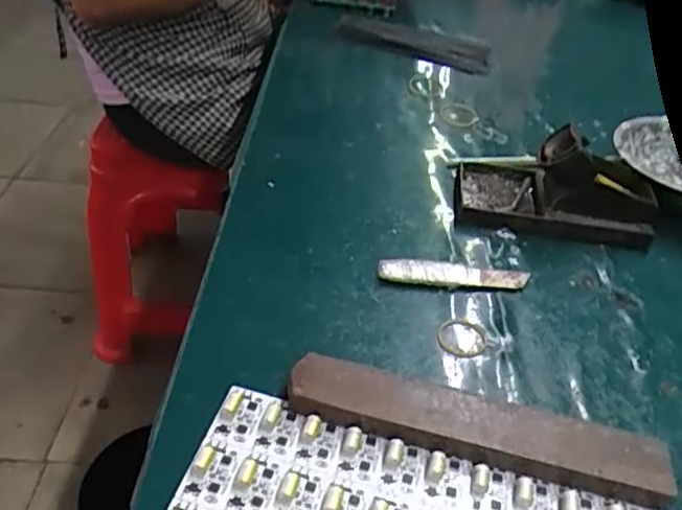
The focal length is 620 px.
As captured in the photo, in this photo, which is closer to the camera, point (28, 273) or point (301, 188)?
point (301, 188)

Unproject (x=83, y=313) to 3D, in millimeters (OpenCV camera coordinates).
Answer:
(-555, 125, 1334)

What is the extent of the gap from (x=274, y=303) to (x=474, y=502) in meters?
0.169

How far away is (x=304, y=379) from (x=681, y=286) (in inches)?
11.32

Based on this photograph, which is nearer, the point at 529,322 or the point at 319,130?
the point at 529,322

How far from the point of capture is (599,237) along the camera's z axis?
0.472 m

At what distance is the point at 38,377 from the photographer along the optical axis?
1219 mm

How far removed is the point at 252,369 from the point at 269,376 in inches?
0.52

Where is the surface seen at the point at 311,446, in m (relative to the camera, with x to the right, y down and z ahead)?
(-0.015, 0.099, 0.321)

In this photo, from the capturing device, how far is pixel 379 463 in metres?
0.318

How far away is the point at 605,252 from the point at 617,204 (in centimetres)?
3.7

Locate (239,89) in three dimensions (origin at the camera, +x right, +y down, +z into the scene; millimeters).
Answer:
(-140, -228, 854)

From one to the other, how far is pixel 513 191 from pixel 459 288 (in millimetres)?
123

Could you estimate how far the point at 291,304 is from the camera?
40.0cm

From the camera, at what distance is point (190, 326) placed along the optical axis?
1.221 feet

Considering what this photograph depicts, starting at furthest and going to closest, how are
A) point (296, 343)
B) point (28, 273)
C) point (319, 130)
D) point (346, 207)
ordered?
point (28, 273) > point (319, 130) > point (346, 207) > point (296, 343)

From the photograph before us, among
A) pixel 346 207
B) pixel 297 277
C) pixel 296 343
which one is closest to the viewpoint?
pixel 296 343

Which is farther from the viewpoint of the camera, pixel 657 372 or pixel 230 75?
pixel 230 75

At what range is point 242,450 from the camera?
0.318 metres

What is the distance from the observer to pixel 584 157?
1.449 ft

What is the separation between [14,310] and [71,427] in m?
0.405

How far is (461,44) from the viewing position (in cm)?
66.2

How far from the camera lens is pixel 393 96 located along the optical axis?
0.601m
